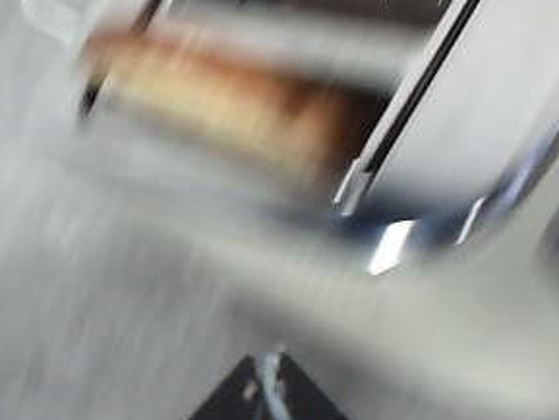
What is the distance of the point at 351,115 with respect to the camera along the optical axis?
29.6 cm

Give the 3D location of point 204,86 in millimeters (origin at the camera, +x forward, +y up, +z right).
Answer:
(302, 43, -26)

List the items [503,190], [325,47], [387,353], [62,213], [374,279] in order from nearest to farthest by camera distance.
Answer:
[503,190], [374,279], [325,47], [387,353], [62,213]

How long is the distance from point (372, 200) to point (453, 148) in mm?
30

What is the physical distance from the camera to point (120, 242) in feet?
1.949

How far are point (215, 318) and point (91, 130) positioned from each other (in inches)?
7.33

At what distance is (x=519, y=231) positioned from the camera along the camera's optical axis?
0.872ft

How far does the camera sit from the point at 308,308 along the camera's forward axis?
417 mm

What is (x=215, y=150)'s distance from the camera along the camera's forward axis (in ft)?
1.055

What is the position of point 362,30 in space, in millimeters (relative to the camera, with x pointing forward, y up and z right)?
(314, 65, 30)

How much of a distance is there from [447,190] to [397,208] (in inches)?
0.64

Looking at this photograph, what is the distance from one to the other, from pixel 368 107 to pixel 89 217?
37.1 centimetres

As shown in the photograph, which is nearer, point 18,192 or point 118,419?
point 118,419

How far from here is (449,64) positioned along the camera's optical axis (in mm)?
286

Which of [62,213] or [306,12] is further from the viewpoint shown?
[62,213]

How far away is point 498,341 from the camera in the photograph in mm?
316

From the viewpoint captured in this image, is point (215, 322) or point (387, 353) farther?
point (215, 322)

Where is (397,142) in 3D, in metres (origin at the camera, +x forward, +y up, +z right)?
(0.281, 0.022, 0.038)

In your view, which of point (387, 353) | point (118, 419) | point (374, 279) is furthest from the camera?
point (118, 419)

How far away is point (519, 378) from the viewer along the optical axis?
0.346m

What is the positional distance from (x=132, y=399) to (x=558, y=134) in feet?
1.109

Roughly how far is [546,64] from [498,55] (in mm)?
16

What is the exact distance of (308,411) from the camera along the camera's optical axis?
0.109 metres
